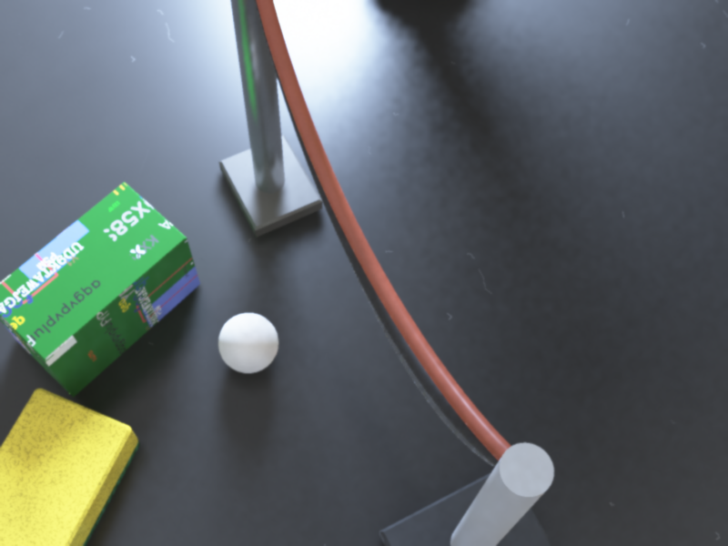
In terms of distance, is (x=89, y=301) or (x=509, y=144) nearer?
(x=89, y=301)

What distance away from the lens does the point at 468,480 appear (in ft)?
2.20

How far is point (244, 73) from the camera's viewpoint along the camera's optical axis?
0.61 metres

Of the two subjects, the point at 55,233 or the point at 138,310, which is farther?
the point at 55,233

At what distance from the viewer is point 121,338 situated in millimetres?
683

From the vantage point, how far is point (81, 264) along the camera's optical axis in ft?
2.12

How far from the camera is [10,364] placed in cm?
69.6

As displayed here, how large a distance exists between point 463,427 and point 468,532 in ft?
0.29

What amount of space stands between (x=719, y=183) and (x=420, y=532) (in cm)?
38.3

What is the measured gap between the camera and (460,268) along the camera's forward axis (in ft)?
2.43

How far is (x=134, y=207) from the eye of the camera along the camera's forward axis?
0.67 meters

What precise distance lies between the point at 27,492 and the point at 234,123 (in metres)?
0.34

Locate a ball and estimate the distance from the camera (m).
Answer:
(247, 343), 0.665 m

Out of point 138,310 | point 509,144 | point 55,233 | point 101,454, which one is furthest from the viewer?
point 509,144

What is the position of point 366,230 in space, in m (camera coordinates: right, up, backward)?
(0.002, 0.033, -0.753)

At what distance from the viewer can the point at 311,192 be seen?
2.457 ft

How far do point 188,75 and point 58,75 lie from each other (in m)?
0.11

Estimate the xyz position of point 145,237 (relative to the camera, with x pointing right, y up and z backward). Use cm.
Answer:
(-15.1, 2.4, -65.8)
